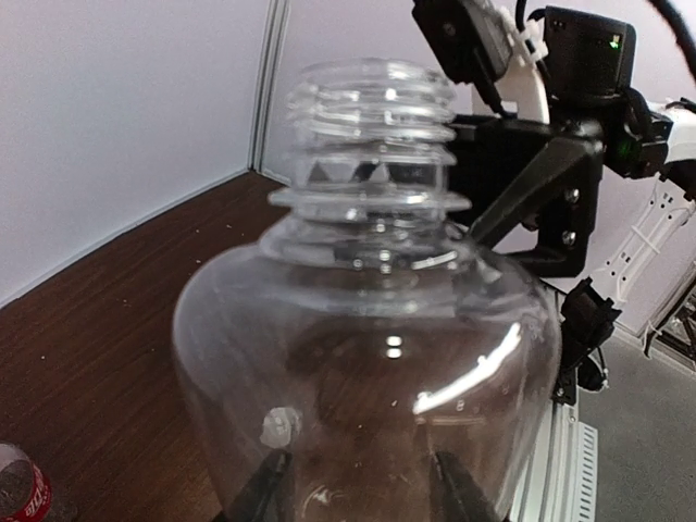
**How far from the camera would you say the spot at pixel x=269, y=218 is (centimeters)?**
~68.0 cm

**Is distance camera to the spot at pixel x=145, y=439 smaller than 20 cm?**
No

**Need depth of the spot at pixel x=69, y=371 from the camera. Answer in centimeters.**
~33.3 cm

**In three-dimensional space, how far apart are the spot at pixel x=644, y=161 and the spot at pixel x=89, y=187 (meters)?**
~0.697 m

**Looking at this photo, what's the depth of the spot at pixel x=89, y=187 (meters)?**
~0.469 m

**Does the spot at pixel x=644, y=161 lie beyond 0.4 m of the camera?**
No

